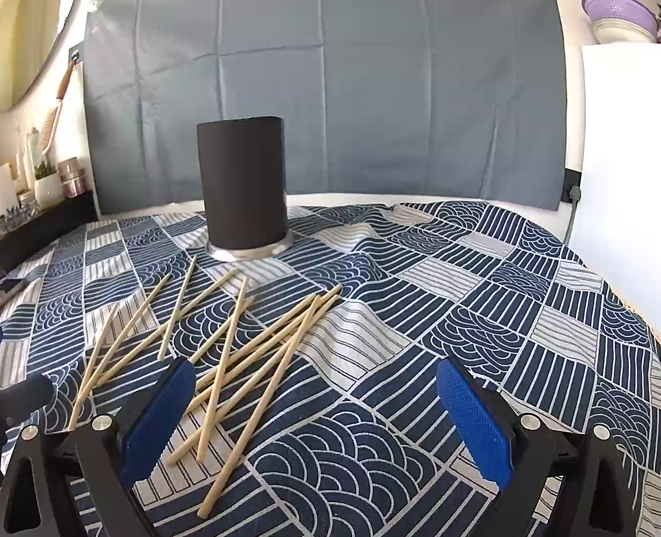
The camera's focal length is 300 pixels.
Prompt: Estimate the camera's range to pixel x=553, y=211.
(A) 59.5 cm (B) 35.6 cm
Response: A

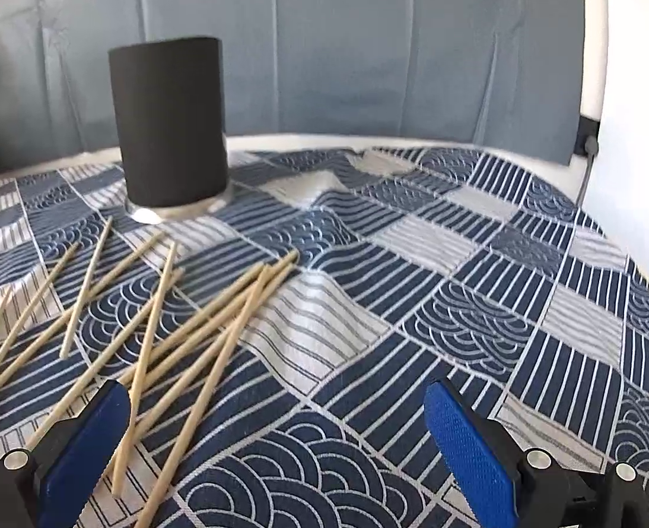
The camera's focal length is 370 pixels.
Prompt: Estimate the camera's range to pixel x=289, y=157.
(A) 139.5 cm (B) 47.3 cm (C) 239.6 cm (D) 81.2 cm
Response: B

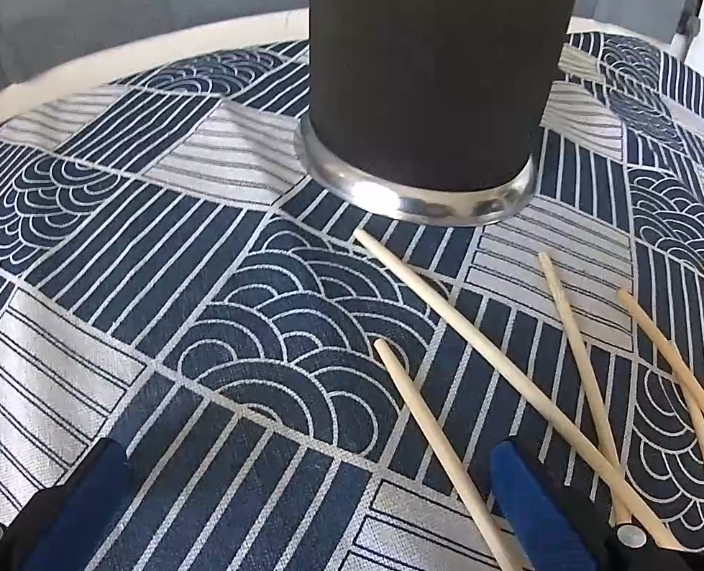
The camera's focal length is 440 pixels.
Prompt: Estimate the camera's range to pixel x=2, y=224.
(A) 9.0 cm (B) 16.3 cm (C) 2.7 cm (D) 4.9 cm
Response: B

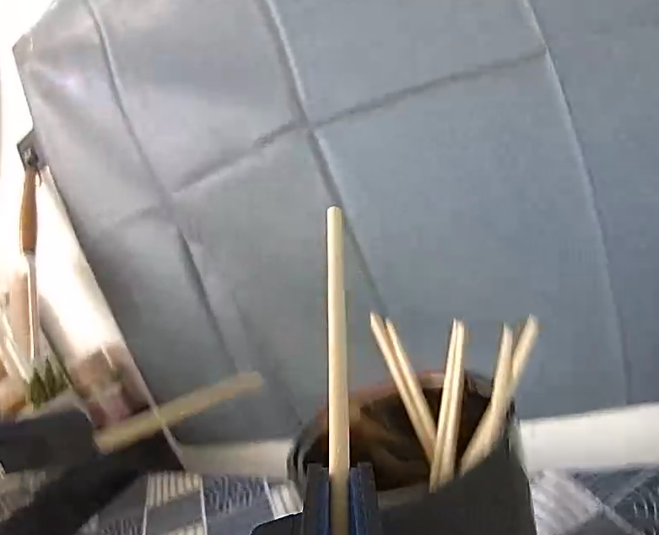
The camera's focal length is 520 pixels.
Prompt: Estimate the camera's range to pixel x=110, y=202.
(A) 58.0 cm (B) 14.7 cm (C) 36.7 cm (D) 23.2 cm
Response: A

